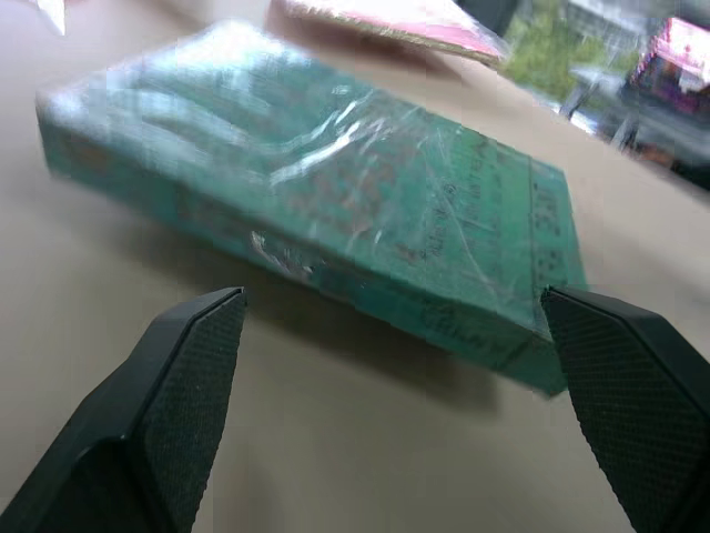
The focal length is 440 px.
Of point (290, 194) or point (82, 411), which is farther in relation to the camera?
point (290, 194)

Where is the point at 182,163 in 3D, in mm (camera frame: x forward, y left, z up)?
(158, 62, 38)

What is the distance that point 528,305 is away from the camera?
170mm

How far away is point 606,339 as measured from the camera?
0.080 metres

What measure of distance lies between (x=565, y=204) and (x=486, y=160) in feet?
0.172

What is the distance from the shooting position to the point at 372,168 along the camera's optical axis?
20.8 cm

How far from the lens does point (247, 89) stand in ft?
0.692

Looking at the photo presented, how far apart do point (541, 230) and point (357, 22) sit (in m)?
0.335

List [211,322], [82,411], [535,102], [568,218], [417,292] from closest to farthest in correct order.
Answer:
1. [82,411]
2. [211,322]
3. [417,292]
4. [568,218]
5. [535,102]

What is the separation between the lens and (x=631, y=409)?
72 mm

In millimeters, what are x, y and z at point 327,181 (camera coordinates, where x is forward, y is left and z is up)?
(187, 11, 37)

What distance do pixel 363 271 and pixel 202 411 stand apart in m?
0.092

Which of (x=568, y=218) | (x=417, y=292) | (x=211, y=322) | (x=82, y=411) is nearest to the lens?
(x=82, y=411)

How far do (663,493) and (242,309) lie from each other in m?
0.084

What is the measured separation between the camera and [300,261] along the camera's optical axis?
16.3cm

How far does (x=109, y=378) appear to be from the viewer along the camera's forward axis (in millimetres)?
64

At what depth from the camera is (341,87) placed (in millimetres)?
248

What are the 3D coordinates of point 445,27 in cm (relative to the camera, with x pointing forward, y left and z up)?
(53.2, -11.2, 29.7)

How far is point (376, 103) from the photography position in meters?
0.250

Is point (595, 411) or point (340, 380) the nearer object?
point (595, 411)

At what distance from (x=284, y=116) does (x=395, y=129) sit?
0.221 ft

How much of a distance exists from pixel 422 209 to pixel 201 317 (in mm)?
137
